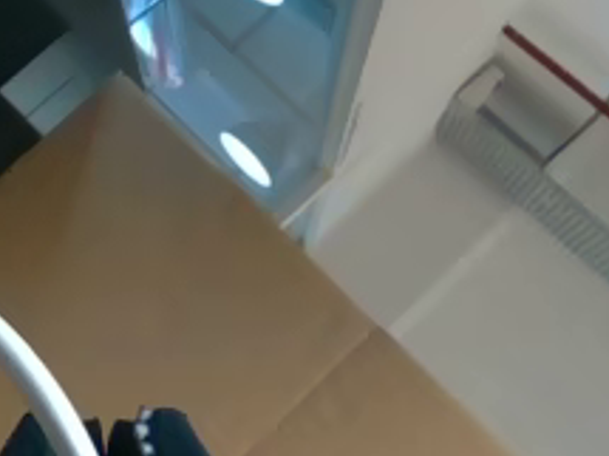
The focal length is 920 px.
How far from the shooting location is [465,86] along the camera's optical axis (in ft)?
12.239

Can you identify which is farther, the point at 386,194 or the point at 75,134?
the point at 386,194

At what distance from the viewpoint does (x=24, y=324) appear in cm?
99.4

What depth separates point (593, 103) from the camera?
368.4 centimetres

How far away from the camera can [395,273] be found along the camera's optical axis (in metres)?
3.892

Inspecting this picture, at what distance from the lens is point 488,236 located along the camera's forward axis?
396.3cm

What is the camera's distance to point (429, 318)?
3.870 metres

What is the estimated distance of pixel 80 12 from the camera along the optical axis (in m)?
1.067

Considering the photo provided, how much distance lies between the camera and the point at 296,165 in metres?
2.823

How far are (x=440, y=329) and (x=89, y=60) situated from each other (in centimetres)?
289.6

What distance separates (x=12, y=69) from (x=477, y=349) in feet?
10.085

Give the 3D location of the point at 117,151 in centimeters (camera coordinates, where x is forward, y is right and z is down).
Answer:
(104.6, -21.6, -8.8)

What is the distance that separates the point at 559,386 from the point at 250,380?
3071mm

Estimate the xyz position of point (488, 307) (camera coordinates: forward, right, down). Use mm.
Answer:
(3908, 690, 300)

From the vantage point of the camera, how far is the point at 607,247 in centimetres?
387.8

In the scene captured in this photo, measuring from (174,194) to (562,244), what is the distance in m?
3.168

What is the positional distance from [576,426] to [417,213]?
3.197 ft

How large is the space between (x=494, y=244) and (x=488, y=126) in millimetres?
491

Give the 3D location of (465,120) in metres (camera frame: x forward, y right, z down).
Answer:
(3.832, 0.612, -0.434)

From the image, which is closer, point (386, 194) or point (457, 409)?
point (457, 409)
